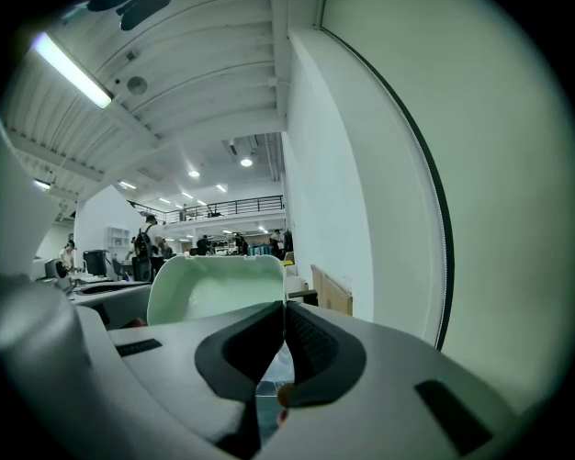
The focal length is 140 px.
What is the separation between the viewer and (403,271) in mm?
223

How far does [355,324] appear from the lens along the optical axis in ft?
0.219

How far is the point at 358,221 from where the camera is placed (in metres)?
0.284

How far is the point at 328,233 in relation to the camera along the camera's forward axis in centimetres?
55.1

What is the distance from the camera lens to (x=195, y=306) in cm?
12.7

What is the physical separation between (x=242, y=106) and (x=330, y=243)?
6.824 feet

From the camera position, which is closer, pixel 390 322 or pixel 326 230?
pixel 390 322

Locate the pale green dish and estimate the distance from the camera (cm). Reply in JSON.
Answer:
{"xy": [213, 286], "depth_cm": 13.7}

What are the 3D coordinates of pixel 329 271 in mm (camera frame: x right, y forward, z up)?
(179, 567, -178)

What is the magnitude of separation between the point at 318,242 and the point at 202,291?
0.669 m

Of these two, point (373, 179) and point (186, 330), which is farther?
point (373, 179)

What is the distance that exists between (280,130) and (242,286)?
2.153 m

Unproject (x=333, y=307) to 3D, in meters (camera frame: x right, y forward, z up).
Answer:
(0.168, 0.449, -0.279)

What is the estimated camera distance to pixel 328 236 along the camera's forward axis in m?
0.554

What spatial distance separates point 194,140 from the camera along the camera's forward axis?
1.550m

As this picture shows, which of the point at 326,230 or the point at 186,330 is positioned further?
the point at 326,230

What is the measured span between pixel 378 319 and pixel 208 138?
7.867 feet

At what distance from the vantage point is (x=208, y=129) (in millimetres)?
1518
